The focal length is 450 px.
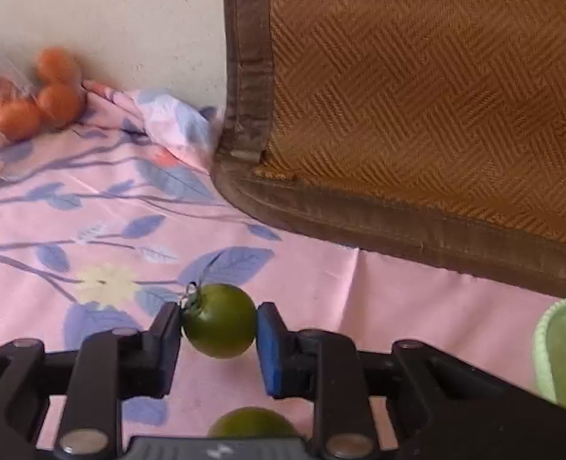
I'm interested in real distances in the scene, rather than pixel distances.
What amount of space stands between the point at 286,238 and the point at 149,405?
0.414ft

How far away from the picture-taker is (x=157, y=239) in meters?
0.234

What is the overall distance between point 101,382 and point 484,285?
219mm

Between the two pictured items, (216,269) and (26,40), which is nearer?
(216,269)

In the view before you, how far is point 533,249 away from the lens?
248mm

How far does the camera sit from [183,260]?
22.3 centimetres

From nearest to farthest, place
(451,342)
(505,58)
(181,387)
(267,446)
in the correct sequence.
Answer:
(267,446) < (181,387) < (451,342) < (505,58)

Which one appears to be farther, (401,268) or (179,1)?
(179,1)

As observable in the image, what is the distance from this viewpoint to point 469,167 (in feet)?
0.950

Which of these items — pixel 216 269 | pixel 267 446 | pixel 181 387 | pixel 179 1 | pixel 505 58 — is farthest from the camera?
pixel 179 1

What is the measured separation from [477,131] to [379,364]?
0.779 feet

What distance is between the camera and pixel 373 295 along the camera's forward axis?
0.220 metres

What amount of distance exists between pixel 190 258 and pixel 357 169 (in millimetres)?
137

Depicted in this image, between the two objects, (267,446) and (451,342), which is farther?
(451,342)

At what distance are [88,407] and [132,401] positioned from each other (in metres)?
0.097

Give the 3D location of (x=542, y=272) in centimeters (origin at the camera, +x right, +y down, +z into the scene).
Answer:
(15.9, 2.7, 24.1)

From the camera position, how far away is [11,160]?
0.283m

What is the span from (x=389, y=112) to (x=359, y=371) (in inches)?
9.67

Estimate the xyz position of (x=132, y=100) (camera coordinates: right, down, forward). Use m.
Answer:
(-0.120, -0.105, 0.338)

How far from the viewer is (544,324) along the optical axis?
0.135 metres

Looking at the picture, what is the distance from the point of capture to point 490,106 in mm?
269

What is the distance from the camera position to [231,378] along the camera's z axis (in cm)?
16.9

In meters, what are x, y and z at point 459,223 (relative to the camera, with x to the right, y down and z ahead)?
(0.107, -0.003, 0.259)
